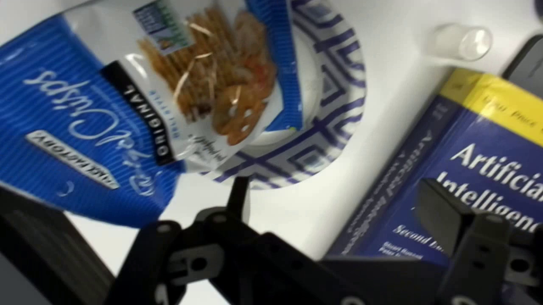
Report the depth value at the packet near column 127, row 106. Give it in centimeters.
16.9
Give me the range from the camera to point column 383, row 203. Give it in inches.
9.5
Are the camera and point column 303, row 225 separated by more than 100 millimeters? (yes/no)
yes
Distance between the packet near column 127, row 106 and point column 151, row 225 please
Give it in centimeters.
8.9
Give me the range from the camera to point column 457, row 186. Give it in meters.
0.221
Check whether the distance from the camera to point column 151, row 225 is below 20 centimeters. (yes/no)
yes
